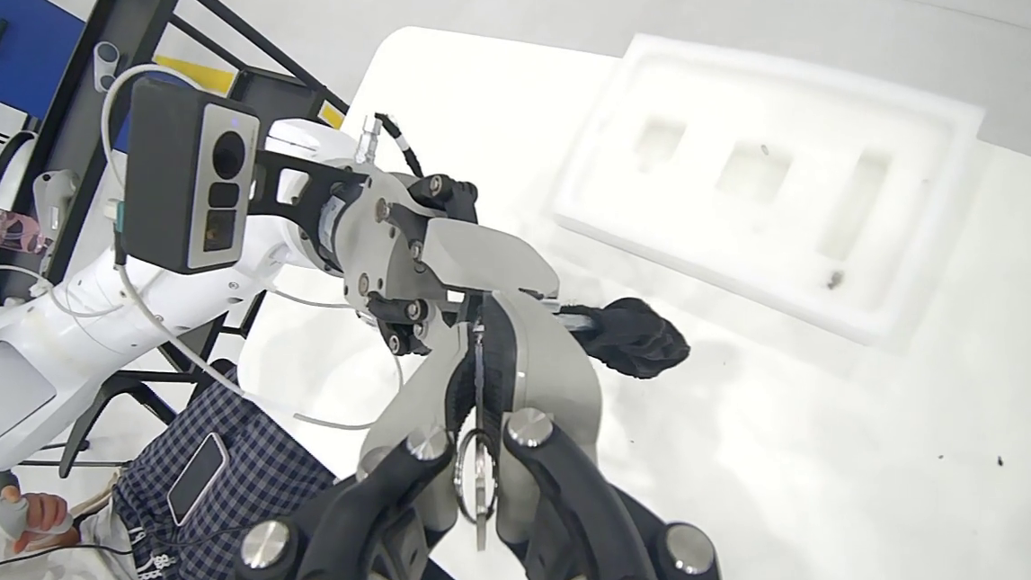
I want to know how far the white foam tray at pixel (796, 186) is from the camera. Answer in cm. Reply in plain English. The camera is separated from the white foam tray at pixel (796, 186) by 35.9 cm.
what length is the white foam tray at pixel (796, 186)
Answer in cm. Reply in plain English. At its longest, the white foam tray at pixel (796, 186) measures roughly 32.1 cm.
